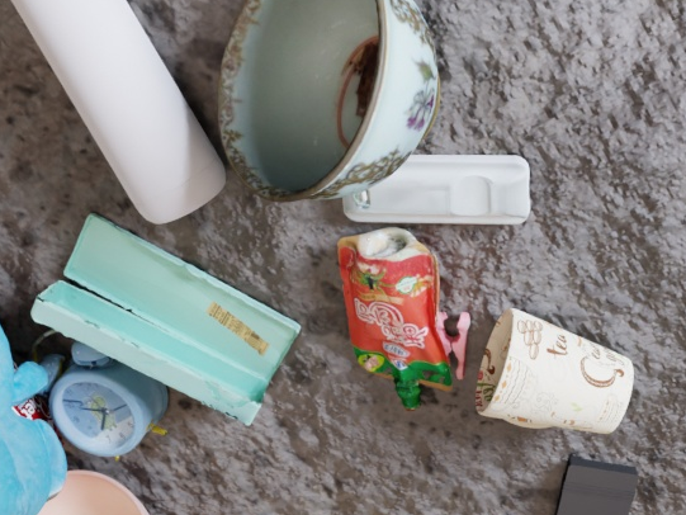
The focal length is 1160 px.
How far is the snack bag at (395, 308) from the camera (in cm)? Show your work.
Endpoints: (381, 229), (410, 409)
Actual span ≈ 13.8 cm
Span in the image = √((410 - 381)² + (409 - 229)²) = 182 px
Distance = focal length · actual span / span in the image = 1160 · 13.8 / 182 = 88.0 cm
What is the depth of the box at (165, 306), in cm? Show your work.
Endpoints: (65, 265), (274, 374)
Actual span ≈ 18.2 cm
Span in the image = √((274 - 65)² + (374 - 265)²) = 236 px
Distance = focal length · actual span / span in the image = 1160 · 18.2 / 236 = 89.5 cm
